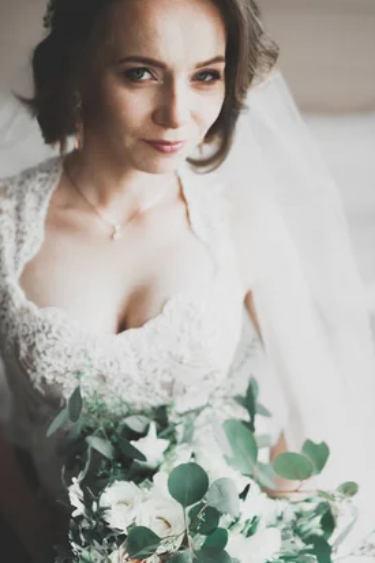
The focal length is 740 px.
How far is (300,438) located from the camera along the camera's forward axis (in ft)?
3.18

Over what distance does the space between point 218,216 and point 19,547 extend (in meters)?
0.66

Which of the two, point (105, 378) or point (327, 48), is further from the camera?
point (327, 48)

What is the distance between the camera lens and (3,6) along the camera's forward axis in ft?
6.16

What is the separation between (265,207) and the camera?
38.4 inches

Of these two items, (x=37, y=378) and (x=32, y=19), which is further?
(x=32, y=19)

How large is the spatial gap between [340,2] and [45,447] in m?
1.46

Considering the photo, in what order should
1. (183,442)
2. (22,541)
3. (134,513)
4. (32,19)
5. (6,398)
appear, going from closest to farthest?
(134,513)
(183,442)
(22,541)
(6,398)
(32,19)

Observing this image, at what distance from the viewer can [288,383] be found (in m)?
0.97

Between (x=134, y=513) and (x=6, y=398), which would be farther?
(x=6, y=398)

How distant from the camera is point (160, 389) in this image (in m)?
0.88

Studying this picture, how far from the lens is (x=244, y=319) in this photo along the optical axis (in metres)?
1.11

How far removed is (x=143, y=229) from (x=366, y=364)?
0.35m

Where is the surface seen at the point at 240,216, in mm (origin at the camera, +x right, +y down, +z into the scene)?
(69, -85, 968)

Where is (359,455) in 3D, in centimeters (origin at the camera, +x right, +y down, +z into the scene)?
(22, 22, 95)

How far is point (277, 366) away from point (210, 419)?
0.17 meters

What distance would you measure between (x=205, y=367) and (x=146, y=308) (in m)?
0.10

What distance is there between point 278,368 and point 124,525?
0.39 meters

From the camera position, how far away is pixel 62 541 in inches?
35.8

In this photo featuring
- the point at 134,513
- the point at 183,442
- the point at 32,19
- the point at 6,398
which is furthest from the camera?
the point at 32,19

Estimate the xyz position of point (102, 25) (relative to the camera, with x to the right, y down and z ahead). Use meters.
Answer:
(-0.09, -0.26, 0.76)

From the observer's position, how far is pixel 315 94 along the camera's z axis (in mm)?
2020

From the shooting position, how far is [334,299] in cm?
98
